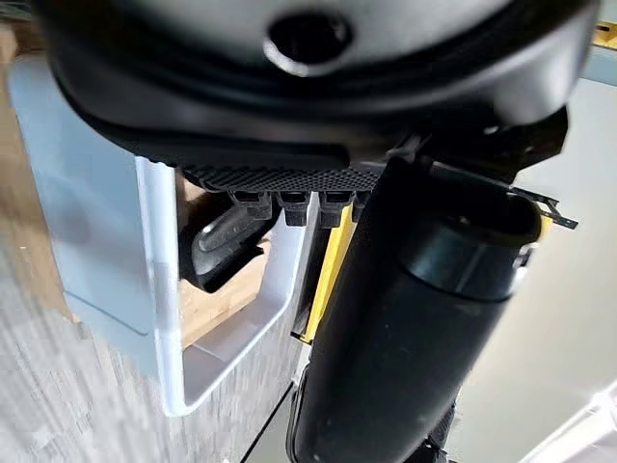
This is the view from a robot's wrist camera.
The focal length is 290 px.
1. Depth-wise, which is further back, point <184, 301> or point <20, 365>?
point <20, 365>
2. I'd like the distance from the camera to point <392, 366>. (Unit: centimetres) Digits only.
6.4
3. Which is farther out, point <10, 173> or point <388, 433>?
point <10, 173>
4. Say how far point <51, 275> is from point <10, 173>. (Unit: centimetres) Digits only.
24.3
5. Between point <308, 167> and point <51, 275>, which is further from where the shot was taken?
point <51, 275>
